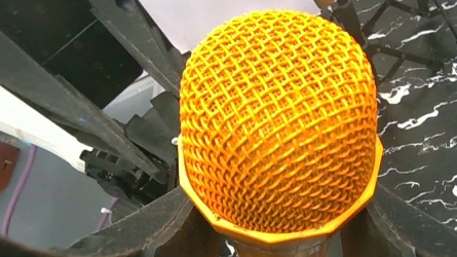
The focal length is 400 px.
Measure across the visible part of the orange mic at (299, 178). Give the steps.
Physical size ≈ 4.9 cm
Edges: (180, 178), (376, 178)
Apparent size = 376 − 180 = 196 px
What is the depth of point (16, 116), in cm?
46.6
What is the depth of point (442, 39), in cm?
56.9
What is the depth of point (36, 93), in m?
0.190
